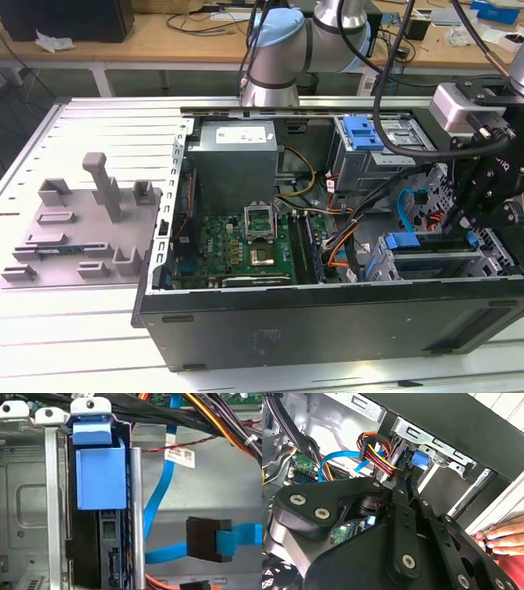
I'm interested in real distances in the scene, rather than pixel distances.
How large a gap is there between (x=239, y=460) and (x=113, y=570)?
7.77 inches

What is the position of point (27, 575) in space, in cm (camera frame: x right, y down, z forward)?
(-8.5, 6.9, 32.0)

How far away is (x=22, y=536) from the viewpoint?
322 mm

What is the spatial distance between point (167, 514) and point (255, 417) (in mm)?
107

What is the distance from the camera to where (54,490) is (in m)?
0.169

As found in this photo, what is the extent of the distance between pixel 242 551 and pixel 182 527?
0.180 feet

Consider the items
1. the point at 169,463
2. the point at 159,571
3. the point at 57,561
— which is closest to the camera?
the point at 57,561

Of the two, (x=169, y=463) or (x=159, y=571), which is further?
(x=159, y=571)

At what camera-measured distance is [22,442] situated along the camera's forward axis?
30.7 cm

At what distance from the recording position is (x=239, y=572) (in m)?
0.347

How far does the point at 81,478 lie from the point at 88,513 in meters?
0.016

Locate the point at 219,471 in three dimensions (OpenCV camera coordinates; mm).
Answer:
(74, -18, 336)

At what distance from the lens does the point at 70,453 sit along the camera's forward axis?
16.6 centimetres

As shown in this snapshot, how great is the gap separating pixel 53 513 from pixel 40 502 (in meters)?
0.156

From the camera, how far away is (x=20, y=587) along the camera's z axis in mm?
297

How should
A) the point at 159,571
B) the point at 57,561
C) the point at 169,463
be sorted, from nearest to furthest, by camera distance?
the point at 57,561
the point at 169,463
the point at 159,571

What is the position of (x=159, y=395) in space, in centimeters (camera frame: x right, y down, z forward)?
(2.1, -7.2, 29.0)

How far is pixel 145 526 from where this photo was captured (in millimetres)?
258

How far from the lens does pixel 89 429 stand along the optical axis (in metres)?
0.161

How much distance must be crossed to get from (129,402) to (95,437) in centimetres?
8.8

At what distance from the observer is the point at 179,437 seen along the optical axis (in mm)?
329

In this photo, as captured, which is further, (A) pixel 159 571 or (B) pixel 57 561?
(A) pixel 159 571
